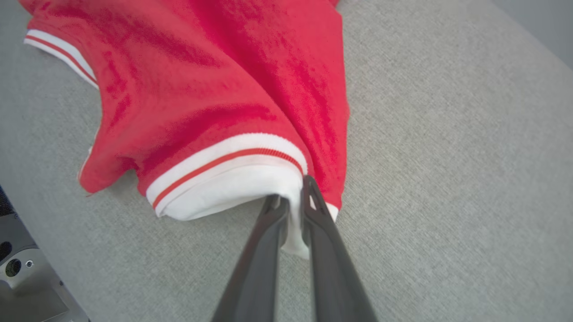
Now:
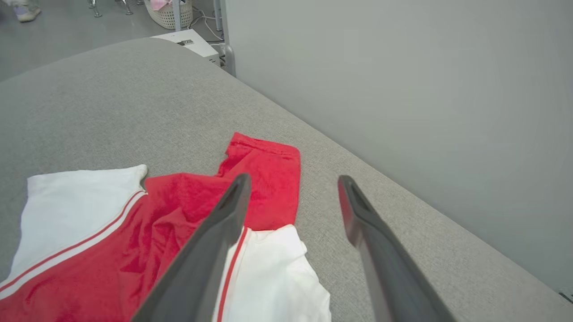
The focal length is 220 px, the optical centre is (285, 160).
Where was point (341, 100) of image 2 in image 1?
out of view
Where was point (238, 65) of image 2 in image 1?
out of view
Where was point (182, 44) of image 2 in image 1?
out of view
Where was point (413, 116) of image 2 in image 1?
out of view
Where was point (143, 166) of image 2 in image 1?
out of view
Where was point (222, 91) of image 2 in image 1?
out of view
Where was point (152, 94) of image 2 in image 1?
out of view
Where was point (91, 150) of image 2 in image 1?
out of view
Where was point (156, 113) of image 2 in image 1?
out of view
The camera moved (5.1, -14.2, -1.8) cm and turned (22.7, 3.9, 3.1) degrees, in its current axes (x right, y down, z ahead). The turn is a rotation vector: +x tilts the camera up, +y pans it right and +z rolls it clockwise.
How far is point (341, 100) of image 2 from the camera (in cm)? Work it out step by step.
Same point in image 1: out of view, so can't triangulate
Estimated depth ~ 55.6 cm
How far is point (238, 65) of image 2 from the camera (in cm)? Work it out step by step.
Same point in image 1: out of view, so can't triangulate
Estimated depth ~ 78.7 cm
